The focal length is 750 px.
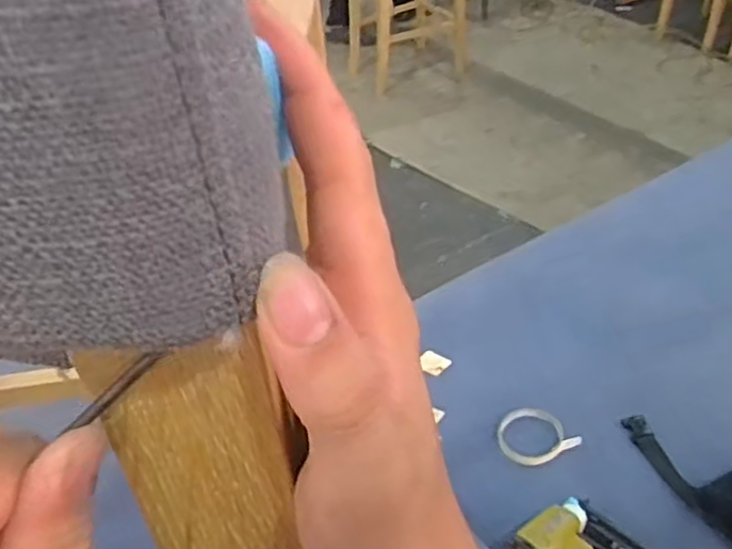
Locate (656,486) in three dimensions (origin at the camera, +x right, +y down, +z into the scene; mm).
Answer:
(355, 259, 880)

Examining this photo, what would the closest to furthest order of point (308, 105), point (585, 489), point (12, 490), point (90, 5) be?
point (90, 5)
point (12, 490)
point (308, 105)
point (585, 489)

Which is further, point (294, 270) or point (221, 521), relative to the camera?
point (221, 521)

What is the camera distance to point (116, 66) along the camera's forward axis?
0.413 feet

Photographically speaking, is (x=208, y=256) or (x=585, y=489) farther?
(x=585, y=489)

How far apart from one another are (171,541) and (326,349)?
3.85 inches

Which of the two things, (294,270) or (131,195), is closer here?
(131,195)

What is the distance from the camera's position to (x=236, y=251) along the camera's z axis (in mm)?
158

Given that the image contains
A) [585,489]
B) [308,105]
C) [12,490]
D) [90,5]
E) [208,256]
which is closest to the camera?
[90,5]

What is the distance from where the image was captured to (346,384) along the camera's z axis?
0.542 ft

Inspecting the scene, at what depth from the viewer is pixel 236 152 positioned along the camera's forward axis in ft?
0.492

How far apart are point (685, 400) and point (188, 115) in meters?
1.113

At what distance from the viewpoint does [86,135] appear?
130 mm

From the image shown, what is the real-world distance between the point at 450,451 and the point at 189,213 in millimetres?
868

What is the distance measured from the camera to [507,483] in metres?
0.919

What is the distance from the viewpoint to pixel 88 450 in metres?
0.184

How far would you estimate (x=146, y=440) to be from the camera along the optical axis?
0.645ft

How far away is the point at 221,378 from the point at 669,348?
42.15 inches

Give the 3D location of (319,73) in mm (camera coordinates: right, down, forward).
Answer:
(-12, -53, 206)

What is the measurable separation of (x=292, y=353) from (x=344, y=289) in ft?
0.161

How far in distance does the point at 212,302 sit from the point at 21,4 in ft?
0.217

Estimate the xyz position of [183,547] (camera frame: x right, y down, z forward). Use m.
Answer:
(-0.055, 0.083, 0.225)

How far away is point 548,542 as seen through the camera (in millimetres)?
767
